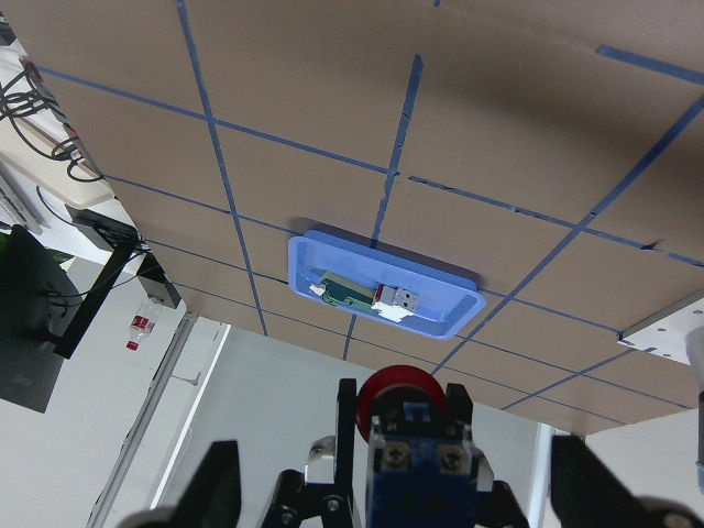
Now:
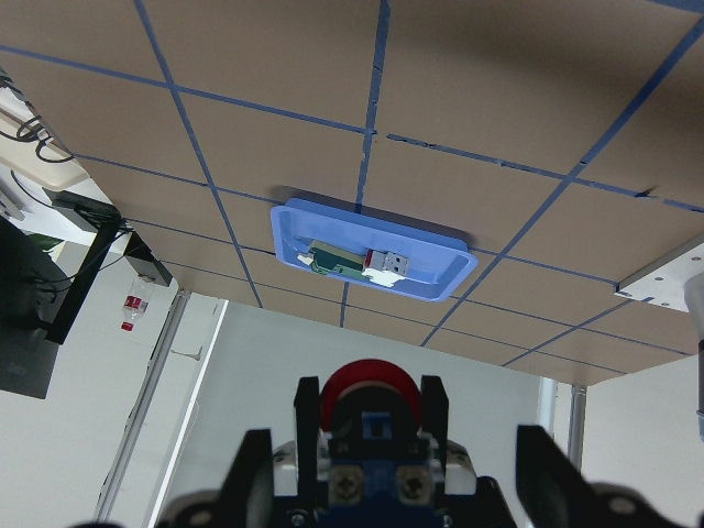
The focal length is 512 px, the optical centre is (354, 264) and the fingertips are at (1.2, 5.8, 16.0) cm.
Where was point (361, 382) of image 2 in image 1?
[396, 384]
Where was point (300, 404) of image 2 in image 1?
[342, 400]
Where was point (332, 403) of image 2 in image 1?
[369, 401]
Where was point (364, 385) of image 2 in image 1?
[399, 386]
